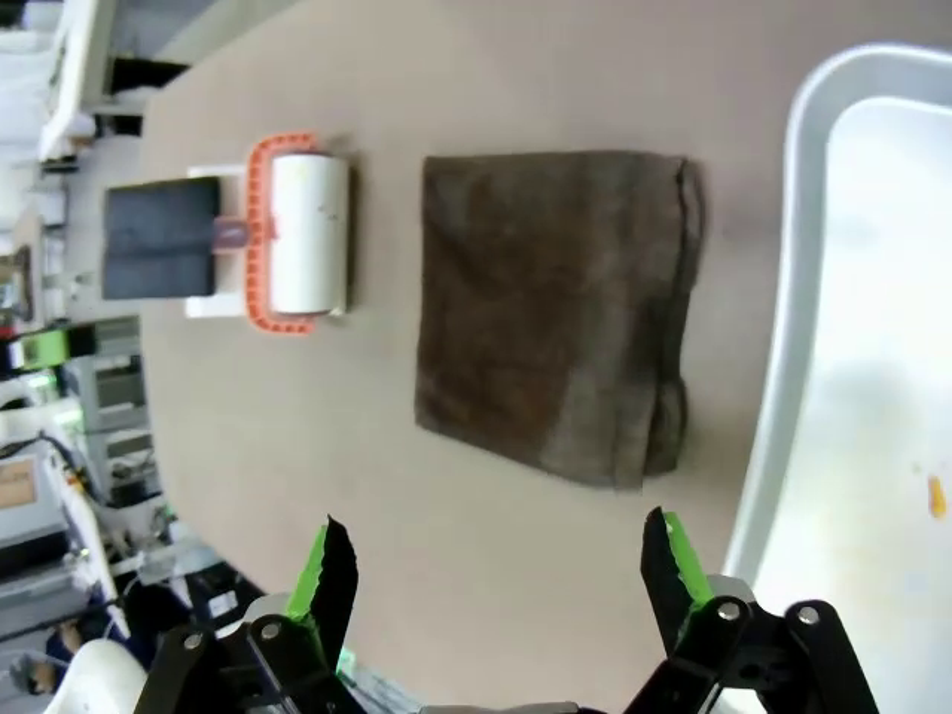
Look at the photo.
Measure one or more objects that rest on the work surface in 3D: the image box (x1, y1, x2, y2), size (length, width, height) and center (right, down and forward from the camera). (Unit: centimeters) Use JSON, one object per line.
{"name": "brown folded cloth", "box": [415, 152, 702, 488], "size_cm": [16.2, 16.0, 2.2], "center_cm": [3.2, -2.4, 27.7]}

